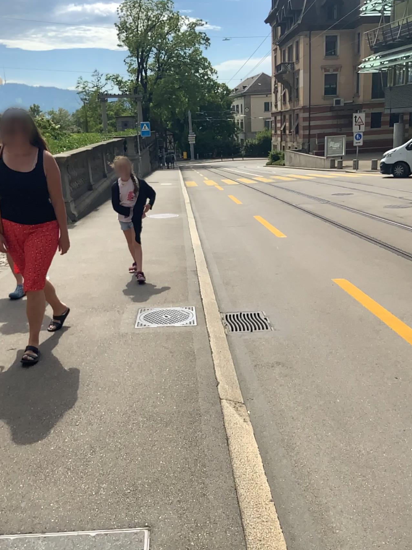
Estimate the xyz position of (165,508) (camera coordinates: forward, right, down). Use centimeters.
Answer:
(211, -16, 93)

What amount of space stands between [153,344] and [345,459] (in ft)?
5.62

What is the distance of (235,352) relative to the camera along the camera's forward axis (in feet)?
12.9

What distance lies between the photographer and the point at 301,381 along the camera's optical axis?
11.0 feet

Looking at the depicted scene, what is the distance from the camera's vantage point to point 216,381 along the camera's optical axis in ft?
10.4

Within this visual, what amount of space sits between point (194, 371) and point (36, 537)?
1558mm

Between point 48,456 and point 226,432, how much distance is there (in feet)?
2.83

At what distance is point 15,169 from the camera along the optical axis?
349 cm

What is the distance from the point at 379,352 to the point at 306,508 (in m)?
1.78

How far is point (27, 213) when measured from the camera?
11.8ft

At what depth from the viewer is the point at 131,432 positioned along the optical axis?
2.67 metres

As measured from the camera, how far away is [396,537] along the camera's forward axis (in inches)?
80.1

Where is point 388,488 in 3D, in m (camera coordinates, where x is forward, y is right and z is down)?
(2.32, 0.81, 0.94)

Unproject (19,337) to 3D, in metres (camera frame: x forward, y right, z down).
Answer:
(4.06, -1.45, 0.49)

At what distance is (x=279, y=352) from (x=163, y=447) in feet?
5.01

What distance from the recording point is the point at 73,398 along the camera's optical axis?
304 centimetres

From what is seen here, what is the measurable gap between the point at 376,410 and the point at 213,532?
4.51 ft

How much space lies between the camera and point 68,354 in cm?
369
